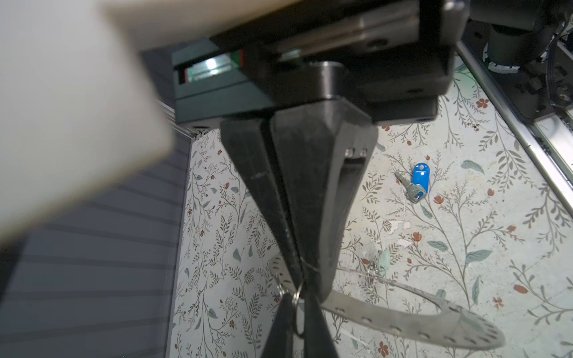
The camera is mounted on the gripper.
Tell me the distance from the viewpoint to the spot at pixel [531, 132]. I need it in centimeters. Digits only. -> 26.5
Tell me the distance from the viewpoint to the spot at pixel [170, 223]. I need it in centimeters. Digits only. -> 65.6
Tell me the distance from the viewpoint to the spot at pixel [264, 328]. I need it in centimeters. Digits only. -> 39.3
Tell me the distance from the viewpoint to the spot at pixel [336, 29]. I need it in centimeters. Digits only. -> 6.1
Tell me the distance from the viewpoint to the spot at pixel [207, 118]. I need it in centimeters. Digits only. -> 8.5
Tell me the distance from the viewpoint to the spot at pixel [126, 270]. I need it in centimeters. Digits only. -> 53.3
